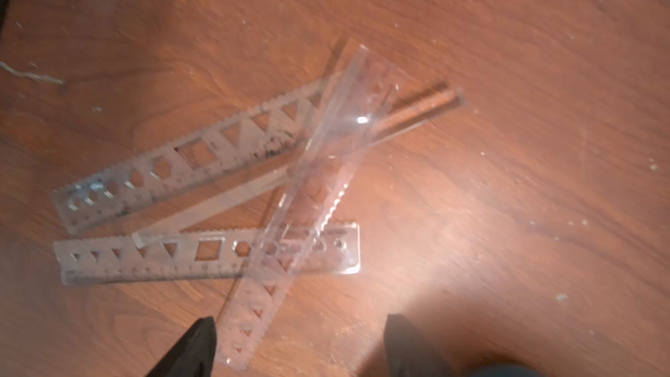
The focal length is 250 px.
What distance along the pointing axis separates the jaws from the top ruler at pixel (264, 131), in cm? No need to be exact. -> 9
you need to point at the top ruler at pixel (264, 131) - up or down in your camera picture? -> up
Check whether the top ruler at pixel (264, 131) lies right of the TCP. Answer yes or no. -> No
